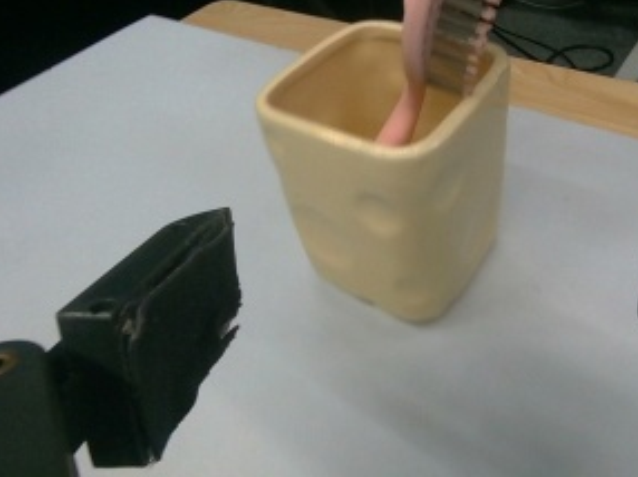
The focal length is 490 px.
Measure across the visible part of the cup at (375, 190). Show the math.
True span ≈ 12.9 cm
Edge pixels: (367, 301), (389, 23)
Apparent span = sqrt((389 - 367)^2 + (301 - 23)^2) = 279 px
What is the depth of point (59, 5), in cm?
96.8
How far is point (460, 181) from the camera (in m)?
0.182
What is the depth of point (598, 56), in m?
1.528
